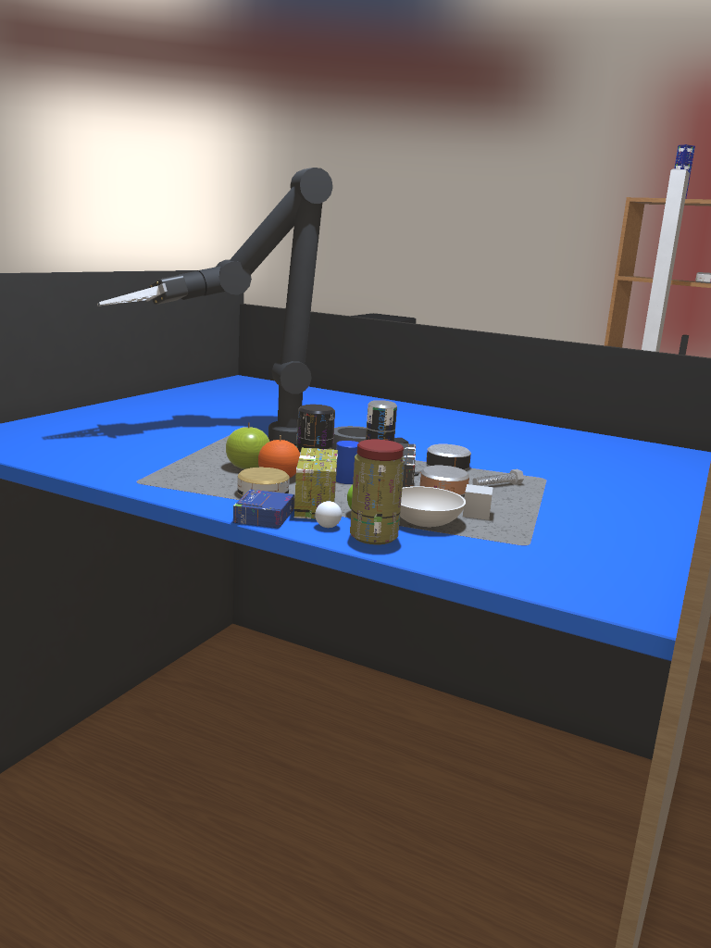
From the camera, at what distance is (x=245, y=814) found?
1782 mm

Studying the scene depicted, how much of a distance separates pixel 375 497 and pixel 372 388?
1099 millimetres

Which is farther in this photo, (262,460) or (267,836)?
(267,836)

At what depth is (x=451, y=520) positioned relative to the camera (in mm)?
1230

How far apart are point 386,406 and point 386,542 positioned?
35.9cm

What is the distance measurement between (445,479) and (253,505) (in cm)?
35.4

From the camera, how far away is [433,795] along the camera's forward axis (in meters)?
1.881

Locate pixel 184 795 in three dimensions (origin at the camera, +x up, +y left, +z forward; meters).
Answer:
(-0.727, 0.386, 1.827)

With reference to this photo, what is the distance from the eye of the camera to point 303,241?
155.6 cm

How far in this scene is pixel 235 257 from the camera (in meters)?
1.601

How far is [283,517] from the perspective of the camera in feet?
3.984

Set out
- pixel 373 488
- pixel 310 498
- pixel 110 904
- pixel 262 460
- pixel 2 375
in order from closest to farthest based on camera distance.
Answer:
pixel 373 488 < pixel 310 498 < pixel 262 460 < pixel 110 904 < pixel 2 375

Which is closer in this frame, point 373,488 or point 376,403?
point 373,488

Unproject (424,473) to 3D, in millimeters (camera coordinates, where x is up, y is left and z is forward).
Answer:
(1, -120, 1403)

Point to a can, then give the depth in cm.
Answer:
(263, 480), 129.8 cm

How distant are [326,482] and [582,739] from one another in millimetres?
1309

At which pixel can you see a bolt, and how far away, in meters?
[511,479], 1.478 meters

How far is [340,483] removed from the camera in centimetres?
142.7

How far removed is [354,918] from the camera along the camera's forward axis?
1.529m
